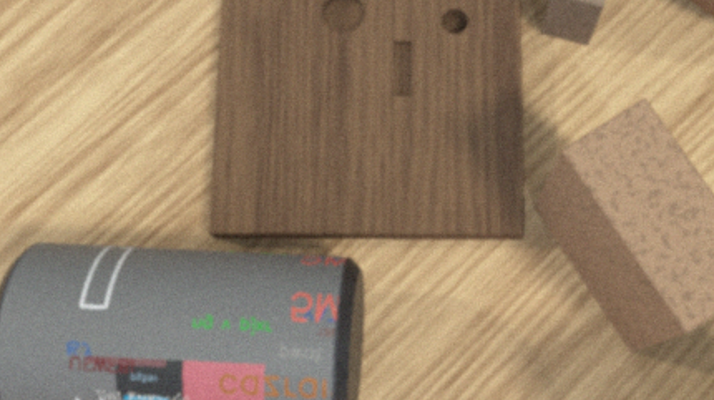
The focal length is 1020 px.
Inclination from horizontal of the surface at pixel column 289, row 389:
29°
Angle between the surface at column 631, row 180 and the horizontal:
0°
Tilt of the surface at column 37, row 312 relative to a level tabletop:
8°
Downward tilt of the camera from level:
77°
